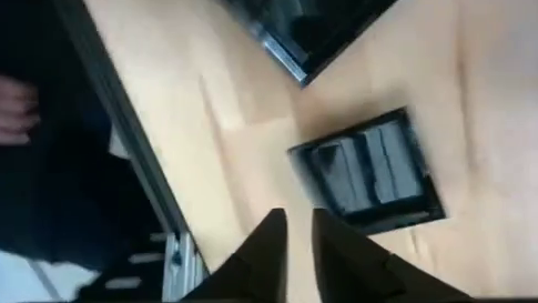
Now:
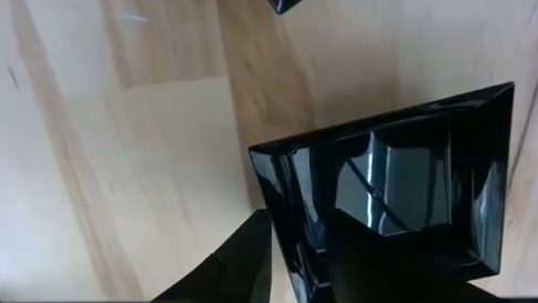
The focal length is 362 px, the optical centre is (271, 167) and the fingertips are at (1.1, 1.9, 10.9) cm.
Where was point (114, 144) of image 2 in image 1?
[244, 153]
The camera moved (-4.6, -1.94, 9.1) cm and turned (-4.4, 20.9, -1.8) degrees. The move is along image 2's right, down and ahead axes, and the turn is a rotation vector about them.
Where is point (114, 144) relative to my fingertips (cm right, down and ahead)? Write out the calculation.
In image 1: (244, 153)
Lens distortion: small
With the camera's turn undone = (244, 153) rotated by (4.4, -20.9, 1.8) degrees = (101, 119)
Parallax in y = 119 - 144 = -25 px
Pixels from centre = 119 - 167 = -48 px
Depth = (focal length × move down - pixels from centre × move ahead) / parallax = (362 × (-1.94) - (-48) × 9.1) / (-25) = (-702.28 - (-436.8)) / (-25) = -265.48 / (-25) = 10.6 cm
Right of the camera = (x - centre x) × depth / focal length = (114 - 271) × 10.6 / 362 = -4.6 cm
Down from the camera = (y - centre y) × depth / focal length = (144 - 167) × 10.6 / 362 = -0.7 cm
Offset = (right, down, depth) - fingertips = (-4.6, -0.7, 10.6) - (1.1, 1.9, 10.9) = (-5.7, -2.6, -0.3) cm
Would closing now pinch that exact spot? no
